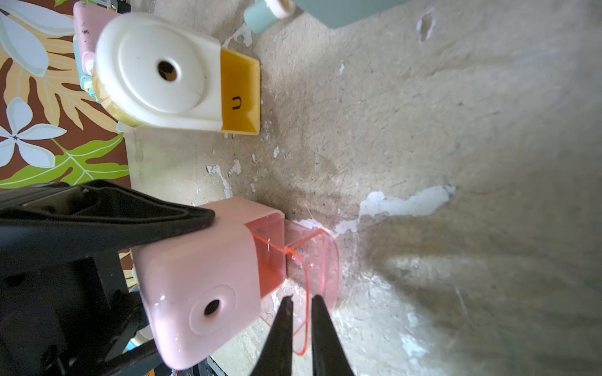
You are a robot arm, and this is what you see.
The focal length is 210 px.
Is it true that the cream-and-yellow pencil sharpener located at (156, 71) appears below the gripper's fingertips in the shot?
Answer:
no
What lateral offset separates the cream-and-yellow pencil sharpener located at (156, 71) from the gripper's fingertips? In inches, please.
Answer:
left by 2.6
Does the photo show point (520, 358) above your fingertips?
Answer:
no
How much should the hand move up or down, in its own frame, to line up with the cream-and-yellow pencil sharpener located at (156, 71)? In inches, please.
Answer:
up by 3.5
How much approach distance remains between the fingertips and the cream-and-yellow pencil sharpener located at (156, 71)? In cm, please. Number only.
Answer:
4.5
